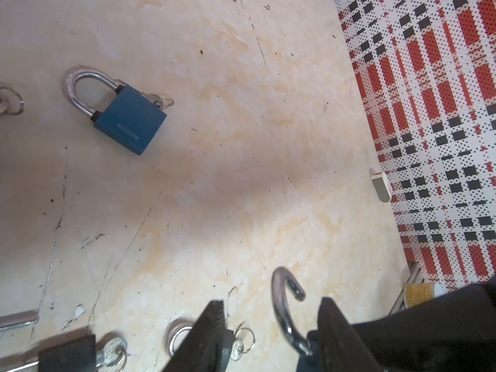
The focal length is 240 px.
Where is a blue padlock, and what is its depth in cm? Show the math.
Location: (132, 118)
Opposite edges: (98, 129), (124, 83)
Span in pixels = sqrt((124 - 98)**2 + (129 - 83)**2) = 53 px
Physical span ~ 4.4 cm
Distance from the camera = focal length * physical span / span in pixels = 240 * 4.4 / 53 = 19.9 cm
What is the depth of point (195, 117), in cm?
26.0
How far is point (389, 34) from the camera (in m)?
0.609
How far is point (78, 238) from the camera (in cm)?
17.3
